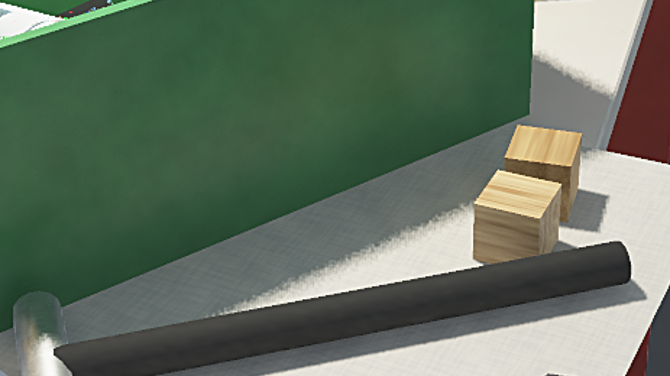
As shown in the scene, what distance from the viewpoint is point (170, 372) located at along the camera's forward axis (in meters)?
0.759

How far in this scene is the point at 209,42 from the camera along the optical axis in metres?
0.796

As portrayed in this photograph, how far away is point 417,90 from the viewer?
91.1cm

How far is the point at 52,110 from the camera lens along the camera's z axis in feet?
2.476

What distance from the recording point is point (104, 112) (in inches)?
30.52

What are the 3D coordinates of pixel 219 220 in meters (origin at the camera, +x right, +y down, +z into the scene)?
(-0.070, 0.020, 0.859)

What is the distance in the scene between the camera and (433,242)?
33.90 inches

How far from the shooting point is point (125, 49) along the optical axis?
0.765 meters

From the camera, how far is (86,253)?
2.657 feet
